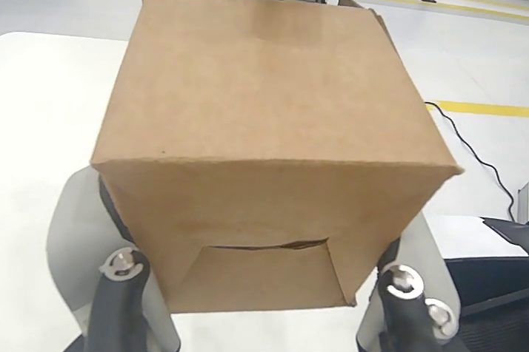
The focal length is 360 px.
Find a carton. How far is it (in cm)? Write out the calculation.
Position in the image: (268, 103)
Endpoints: (92, 155), (445, 146)
Size in pixels = √((445 - 92)² + (155 - 146)²) = 353 px
Actual size ≈ 7.5 cm
Distance = focal length × actual size / size in pixels = 360 × 7.5 / 353 = 7.6 cm
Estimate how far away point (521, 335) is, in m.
0.638
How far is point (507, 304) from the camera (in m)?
0.679
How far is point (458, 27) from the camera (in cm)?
266.4
